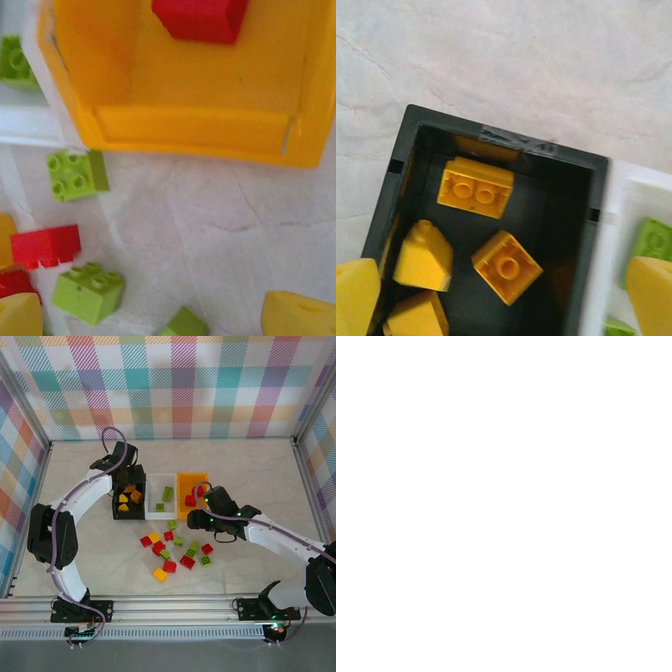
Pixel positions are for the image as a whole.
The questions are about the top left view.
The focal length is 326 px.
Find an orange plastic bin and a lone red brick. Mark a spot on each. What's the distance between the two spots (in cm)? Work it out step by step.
Orange plastic bin: at (190, 131), depth ~ 15.4 cm
Lone red brick: at (204, 12), depth ~ 15.6 cm
Difference across the image ~ 5.9 cm
Depth difference = 15.6 - 15.4 = 0.2 cm
Straight-line distance = sqrt(difference across the image**2 + depth difference**2) = sqrt(5.9**2 + 0.2**2) = 5.9 cm
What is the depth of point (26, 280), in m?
0.231
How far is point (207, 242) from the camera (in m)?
0.190
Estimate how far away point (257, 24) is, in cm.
17.8
